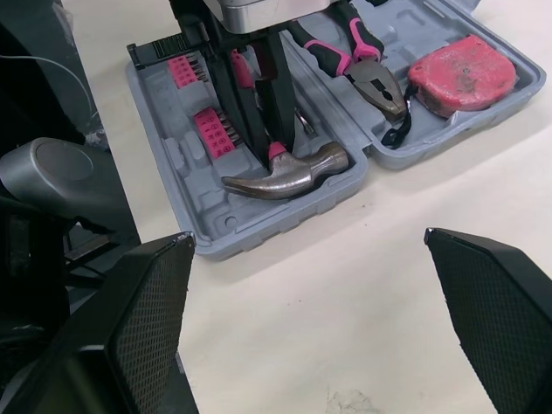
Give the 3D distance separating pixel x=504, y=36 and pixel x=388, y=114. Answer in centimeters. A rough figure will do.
13

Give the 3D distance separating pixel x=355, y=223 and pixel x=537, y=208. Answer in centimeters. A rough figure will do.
10

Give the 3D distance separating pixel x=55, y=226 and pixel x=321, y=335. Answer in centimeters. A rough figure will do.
31

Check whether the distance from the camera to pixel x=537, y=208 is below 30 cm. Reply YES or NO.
YES

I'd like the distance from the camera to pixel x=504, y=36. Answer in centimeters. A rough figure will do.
26

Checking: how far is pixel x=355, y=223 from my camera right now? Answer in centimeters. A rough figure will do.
21

